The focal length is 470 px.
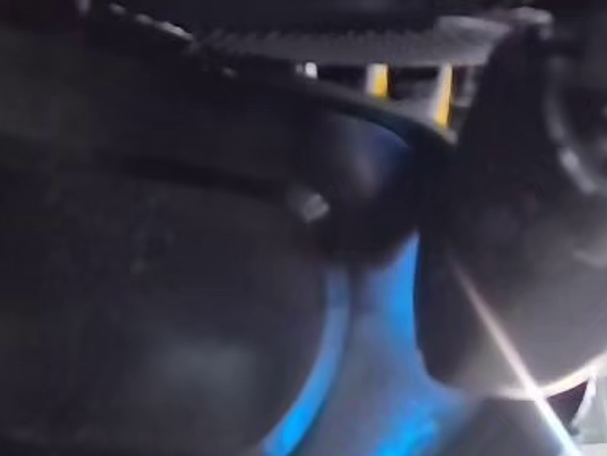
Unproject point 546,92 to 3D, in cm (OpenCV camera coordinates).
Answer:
(2.5, -1.4, 4.6)

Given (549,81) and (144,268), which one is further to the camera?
(144,268)

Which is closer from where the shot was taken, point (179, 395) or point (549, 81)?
point (549, 81)

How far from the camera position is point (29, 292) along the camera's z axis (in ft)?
0.272

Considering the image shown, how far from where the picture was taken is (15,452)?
0.084 meters

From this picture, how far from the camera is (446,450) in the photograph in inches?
3.77

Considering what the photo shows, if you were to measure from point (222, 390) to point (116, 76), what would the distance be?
0.209ft

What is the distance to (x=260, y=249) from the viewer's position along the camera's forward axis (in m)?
0.084

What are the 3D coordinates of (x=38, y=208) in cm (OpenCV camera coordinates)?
(-4.4, -0.4, 8.5)

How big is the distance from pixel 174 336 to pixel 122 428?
1.5cm

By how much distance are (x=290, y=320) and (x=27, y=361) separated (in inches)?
1.66

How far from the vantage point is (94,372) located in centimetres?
7.5

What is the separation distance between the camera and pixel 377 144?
0.082 meters

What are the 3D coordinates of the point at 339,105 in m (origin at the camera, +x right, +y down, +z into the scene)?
(0.006, -0.021, 0.080)

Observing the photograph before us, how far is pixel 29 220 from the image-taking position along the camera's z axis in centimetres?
8.5

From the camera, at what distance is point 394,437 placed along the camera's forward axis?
9.6 cm

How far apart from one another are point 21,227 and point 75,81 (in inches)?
1.18

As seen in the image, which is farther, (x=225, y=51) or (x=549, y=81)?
(x=225, y=51)

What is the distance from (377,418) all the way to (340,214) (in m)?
0.043

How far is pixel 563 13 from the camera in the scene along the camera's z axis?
4.7 cm

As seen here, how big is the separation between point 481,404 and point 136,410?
0.062 metres
